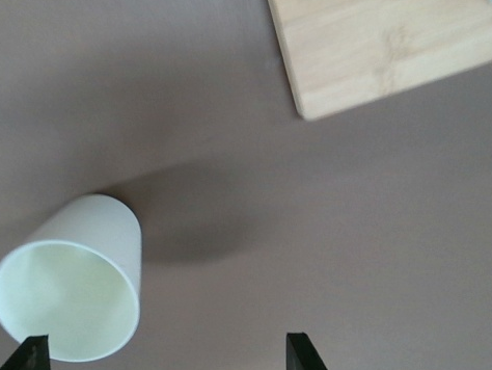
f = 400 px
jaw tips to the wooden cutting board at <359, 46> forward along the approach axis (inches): 2.7
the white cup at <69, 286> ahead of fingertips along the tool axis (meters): 0.091
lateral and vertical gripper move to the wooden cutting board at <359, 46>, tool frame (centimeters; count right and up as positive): 10.1, 13.3
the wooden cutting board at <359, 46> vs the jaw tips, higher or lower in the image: higher
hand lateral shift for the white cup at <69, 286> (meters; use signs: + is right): -0.068
